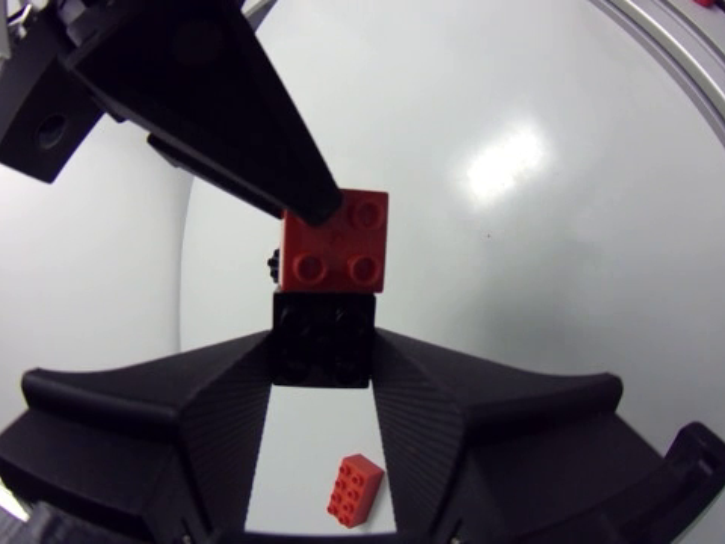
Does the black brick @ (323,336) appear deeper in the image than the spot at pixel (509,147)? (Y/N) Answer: N
